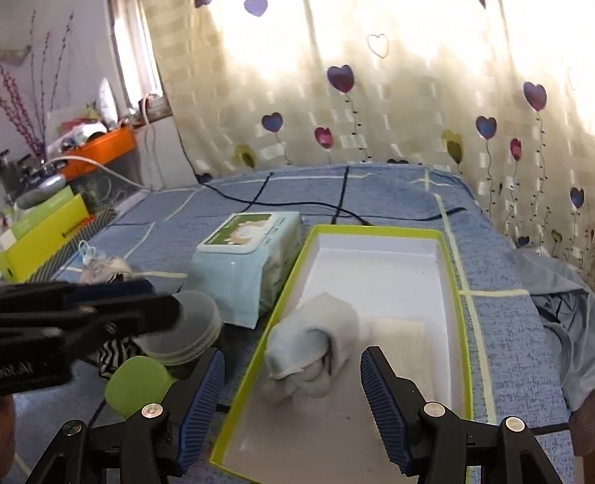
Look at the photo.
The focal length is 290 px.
less depth (the point at (428,411) vs the point at (151,469))	the point at (151,469)
less depth (the point at (197,62) vs the point at (295,458))	the point at (295,458)
less depth (the point at (299,72) vs the point at (512,414))	the point at (512,414)
